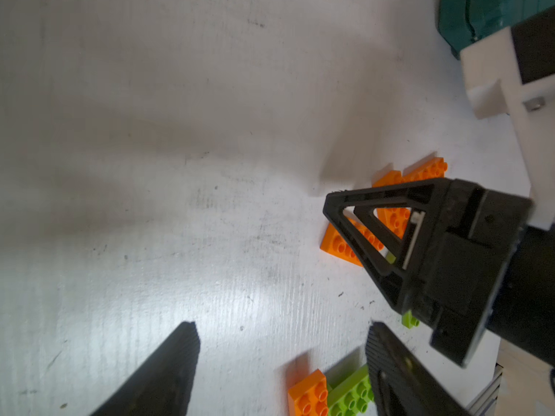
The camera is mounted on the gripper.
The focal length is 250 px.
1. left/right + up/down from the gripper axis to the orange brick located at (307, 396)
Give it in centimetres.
1.9 cm to the right, 12.5 cm down
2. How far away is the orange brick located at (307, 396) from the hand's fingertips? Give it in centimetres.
13.3 cm
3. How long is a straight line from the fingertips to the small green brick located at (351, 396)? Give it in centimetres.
17.7 cm
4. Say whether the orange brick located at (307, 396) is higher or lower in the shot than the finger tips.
lower
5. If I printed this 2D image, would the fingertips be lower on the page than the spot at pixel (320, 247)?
yes
